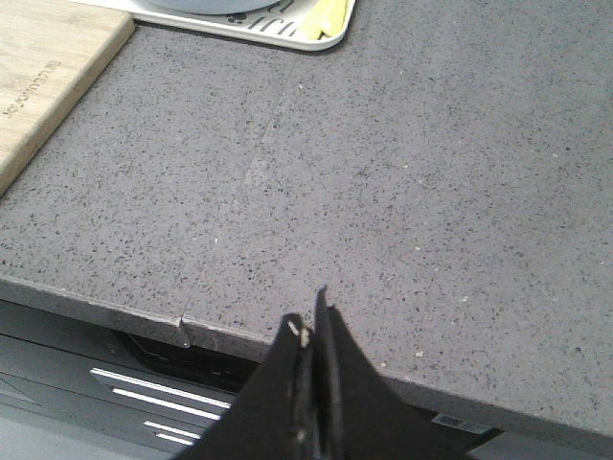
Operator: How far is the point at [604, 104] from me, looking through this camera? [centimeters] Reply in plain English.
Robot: The distance from the camera to the point at [604, 104] is 41.1 centimeters.
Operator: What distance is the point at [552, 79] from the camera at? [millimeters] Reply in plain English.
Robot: The point at [552, 79] lies at roughly 429 millimeters from the camera.
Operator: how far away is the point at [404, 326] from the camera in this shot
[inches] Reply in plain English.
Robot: The range from the camera to the point at [404, 326] is 11.2 inches.
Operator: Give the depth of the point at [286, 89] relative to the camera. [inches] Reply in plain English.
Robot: Seen from the camera, the point at [286, 89] lies at a depth of 15.9 inches.
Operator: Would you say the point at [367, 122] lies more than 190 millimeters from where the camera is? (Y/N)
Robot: Y.
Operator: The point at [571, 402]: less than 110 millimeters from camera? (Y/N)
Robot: N.
